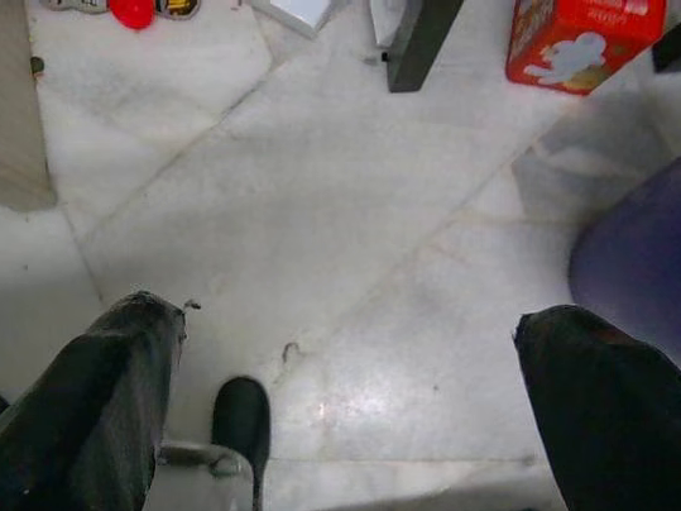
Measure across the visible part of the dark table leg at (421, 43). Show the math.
Real size ≈ 5.5 cm
Endpoints: (395, 31), (439, 52)
Apparent size = √((439 - 395)² + (52 - 31)²) = 49 px
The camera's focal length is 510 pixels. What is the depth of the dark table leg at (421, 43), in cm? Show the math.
Distance = focal length × real size / apparent size = 510 × 5.5 / 49 = 57.2 cm
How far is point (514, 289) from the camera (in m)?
0.669
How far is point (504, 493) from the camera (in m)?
0.647
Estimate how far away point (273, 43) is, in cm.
64.6
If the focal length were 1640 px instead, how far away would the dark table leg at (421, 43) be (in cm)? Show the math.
Distance = focal length × real size / apparent size = 1640 × 5.5 / 49 = 184.1 cm
